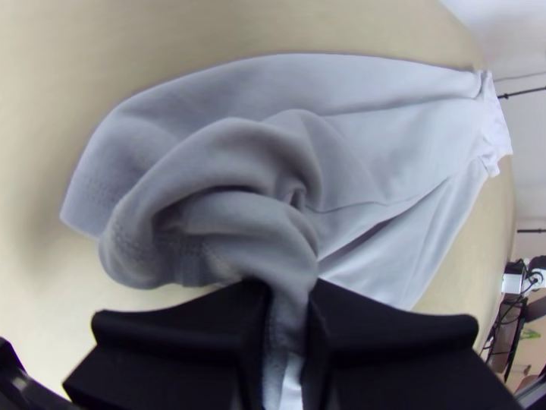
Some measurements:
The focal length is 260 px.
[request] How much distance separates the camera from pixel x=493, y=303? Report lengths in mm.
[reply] 398
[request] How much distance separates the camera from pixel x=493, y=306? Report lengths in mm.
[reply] 400
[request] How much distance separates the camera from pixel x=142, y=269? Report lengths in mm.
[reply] 86
